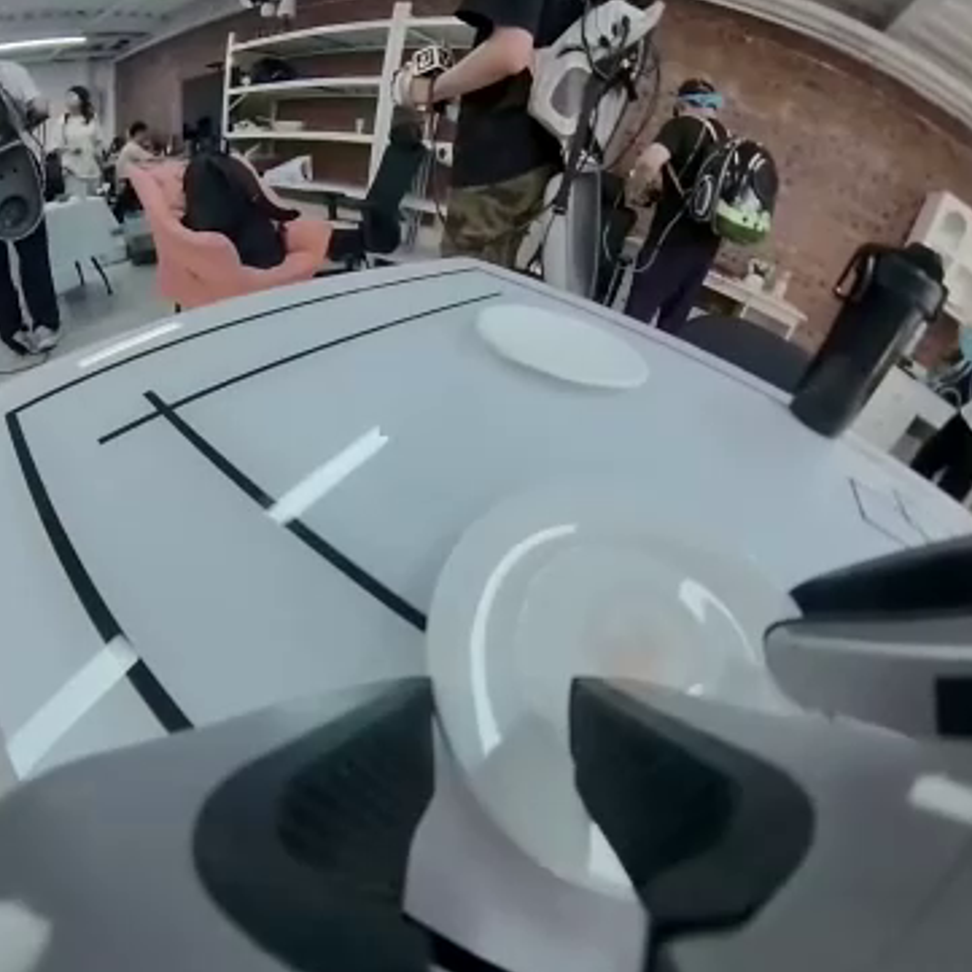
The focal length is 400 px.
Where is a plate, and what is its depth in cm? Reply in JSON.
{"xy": [553, 343], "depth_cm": 34.7}
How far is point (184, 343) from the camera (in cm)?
23.2
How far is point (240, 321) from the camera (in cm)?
26.8
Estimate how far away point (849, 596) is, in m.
0.128
